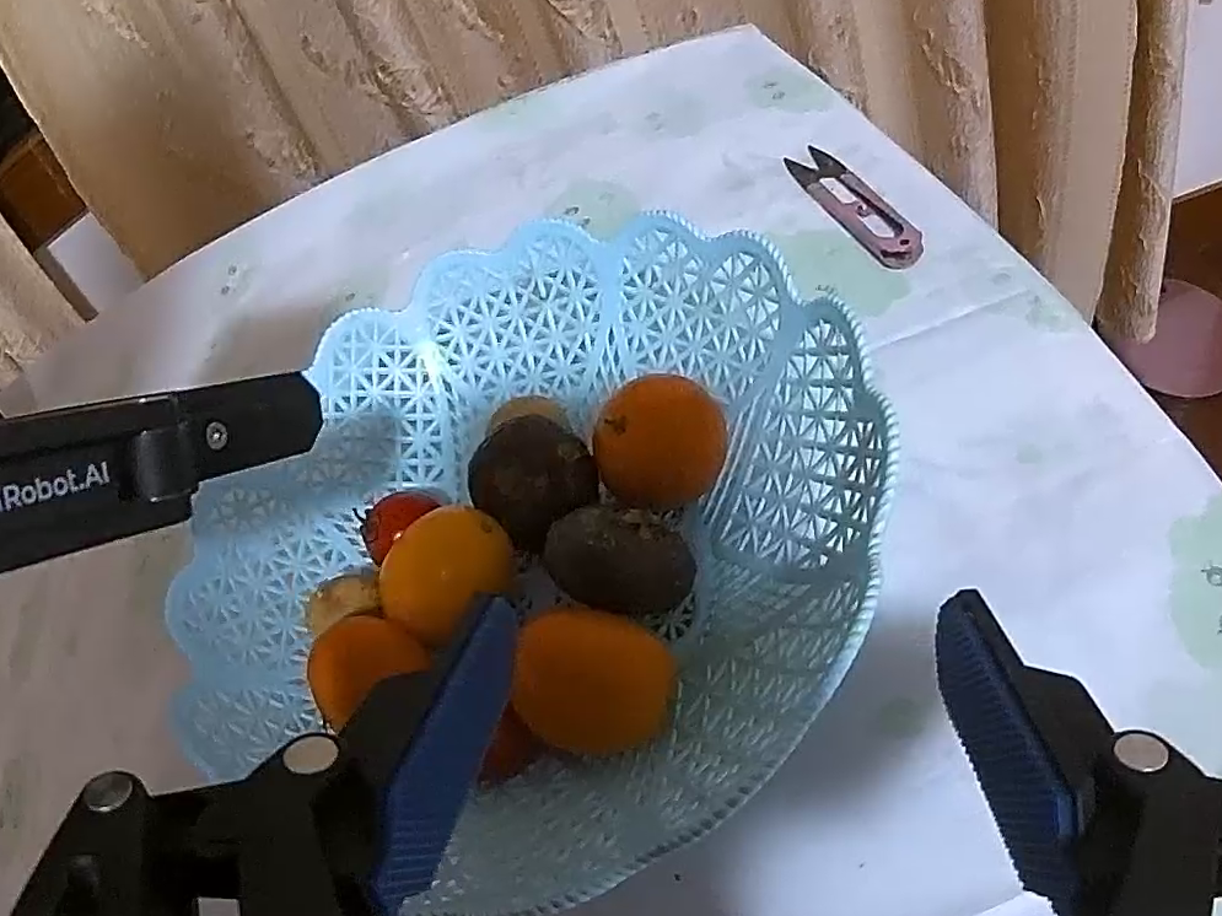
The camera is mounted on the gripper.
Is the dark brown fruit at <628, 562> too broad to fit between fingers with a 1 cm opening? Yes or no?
Yes.
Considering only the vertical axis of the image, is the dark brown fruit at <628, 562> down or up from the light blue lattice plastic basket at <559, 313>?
Down.
